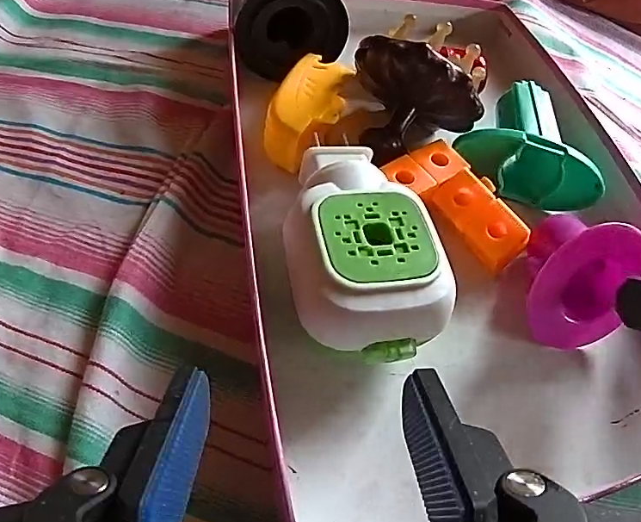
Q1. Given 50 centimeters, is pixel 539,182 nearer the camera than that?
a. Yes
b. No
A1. a

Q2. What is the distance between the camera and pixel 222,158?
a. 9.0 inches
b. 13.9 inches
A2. a

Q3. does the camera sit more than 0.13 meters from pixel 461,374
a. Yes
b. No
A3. a

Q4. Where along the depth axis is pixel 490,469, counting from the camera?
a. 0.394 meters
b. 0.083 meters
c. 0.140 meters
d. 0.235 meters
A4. b

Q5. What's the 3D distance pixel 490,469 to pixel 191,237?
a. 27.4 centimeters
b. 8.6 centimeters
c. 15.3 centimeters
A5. c

